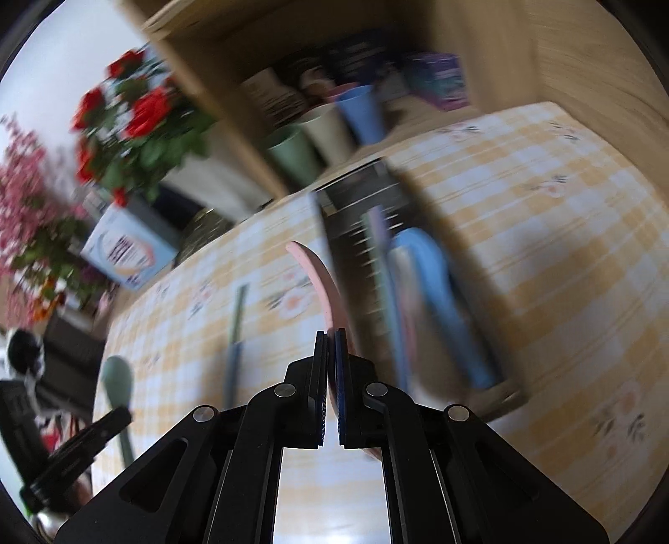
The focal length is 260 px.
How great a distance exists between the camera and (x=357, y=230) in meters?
0.29

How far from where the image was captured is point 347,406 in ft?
0.24

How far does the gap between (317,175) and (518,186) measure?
0.33 meters

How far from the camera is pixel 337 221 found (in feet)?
1.02

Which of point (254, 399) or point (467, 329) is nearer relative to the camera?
point (254, 399)

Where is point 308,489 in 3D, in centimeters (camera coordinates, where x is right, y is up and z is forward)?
(-1.7, -16.8, 15.5)

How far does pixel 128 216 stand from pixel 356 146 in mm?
537

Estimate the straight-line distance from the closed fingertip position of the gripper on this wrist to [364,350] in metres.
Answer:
0.08

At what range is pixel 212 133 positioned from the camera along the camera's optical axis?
30.0 cm

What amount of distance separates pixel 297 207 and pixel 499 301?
0.30 m

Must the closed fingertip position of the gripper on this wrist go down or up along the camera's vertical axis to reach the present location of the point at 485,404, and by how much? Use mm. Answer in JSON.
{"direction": "down", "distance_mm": 49}

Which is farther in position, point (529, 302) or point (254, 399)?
point (529, 302)

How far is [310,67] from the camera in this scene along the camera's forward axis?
0.40 meters

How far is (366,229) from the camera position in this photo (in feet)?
0.91

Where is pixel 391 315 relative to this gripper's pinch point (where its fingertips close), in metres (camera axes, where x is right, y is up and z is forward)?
(0.048, 0.006, 0.075)

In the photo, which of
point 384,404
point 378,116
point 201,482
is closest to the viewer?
point 201,482

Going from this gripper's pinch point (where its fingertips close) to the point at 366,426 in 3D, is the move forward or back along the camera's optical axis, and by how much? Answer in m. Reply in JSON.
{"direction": "back", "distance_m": 0.062}

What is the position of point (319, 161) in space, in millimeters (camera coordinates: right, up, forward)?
(-19, 212, 437)

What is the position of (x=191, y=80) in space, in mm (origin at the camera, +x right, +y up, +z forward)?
(-185, 263, 231)

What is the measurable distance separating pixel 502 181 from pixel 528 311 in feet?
0.52

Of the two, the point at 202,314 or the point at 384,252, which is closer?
the point at 384,252

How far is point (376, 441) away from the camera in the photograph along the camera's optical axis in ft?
0.21

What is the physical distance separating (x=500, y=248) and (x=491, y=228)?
0.03m

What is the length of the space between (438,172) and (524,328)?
213 millimetres

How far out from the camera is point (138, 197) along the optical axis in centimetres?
50.2

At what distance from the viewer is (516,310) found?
0.16 metres

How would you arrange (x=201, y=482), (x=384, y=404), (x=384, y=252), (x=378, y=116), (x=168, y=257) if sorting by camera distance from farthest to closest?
(x=168, y=257)
(x=378, y=116)
(x=384, y=252)
(x=384, y=404)
(x=201, y=482)
